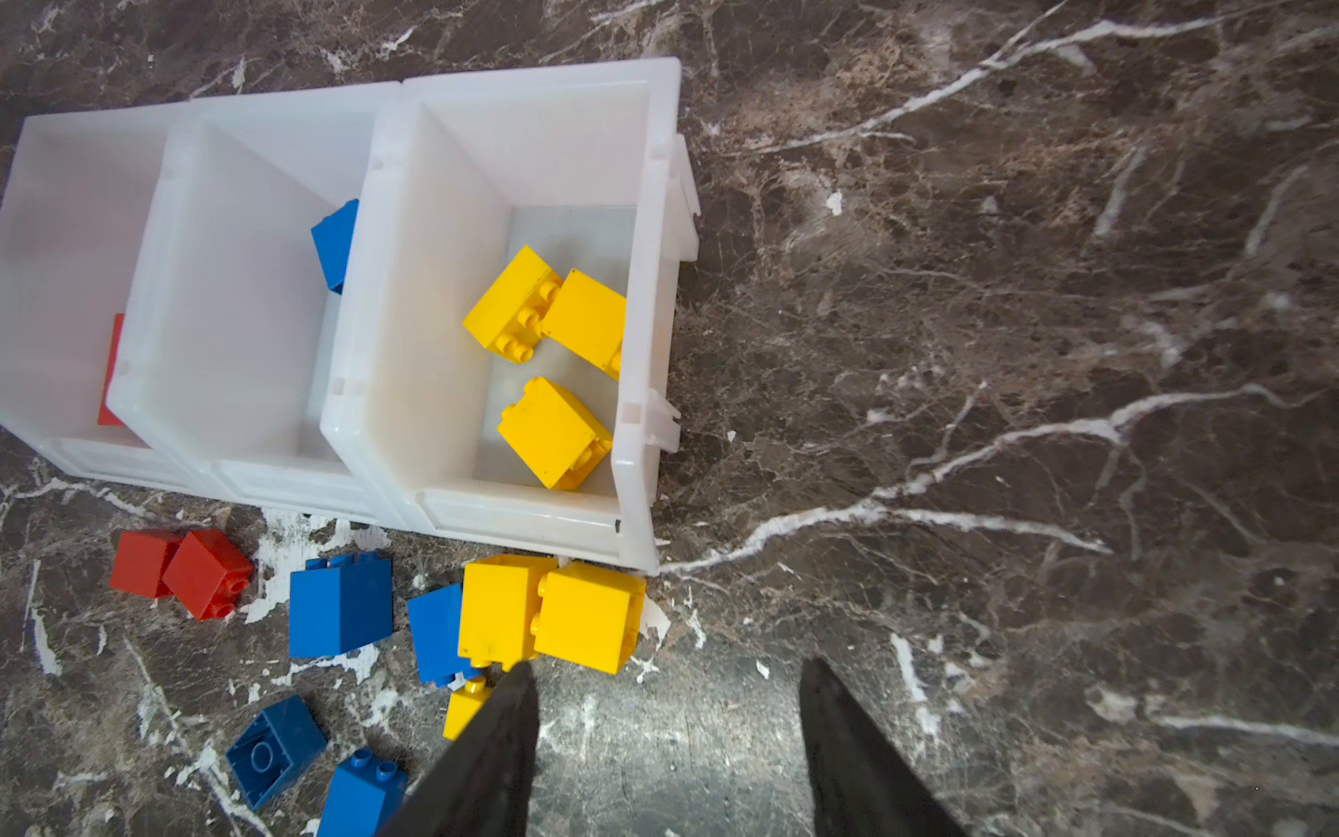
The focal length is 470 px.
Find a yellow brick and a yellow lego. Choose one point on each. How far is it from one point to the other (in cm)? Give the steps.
Yellow brick: at (588, 312), depth ≈ 21.5 cm
Yellow lego: at (560, 440), depth ≈ 21.0 cm
Gap in the image plane ≈ 5.6 cm
Depth gap = 21.5 − 21.0 = 0.5 cm
Distance = √(gap in the image plane² + depth gap²) = √(5.6² + 0.5²) = 5.6 cm
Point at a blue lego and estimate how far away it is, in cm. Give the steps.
Pixel: (281, 742)
Edges: (253, 722), (295, 781)
Apparent size = √((295 − 253)² + (781 − 722)²) = 72 px
Real size ≈ 3.6 cm
Depth = focal length × real size / apparent size = 470 × 3.6 / 72 = 23.5 cm
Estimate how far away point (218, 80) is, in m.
0.342
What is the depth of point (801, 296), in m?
0.230
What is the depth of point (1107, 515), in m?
0.192
